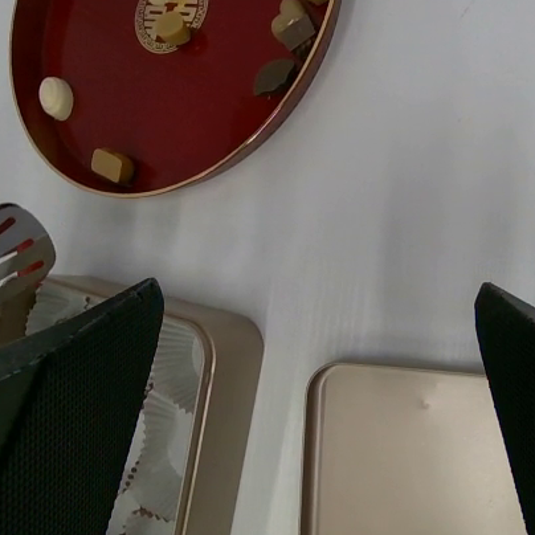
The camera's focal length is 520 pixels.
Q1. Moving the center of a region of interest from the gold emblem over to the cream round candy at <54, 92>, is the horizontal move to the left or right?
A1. left

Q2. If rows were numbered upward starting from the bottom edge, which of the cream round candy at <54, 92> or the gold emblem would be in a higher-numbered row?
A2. the gold emblem

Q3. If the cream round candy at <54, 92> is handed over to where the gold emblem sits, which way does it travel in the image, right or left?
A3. right

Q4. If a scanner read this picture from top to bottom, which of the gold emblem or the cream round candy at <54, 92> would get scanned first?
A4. the gold emblem

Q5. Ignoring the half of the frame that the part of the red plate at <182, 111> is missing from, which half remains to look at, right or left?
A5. left

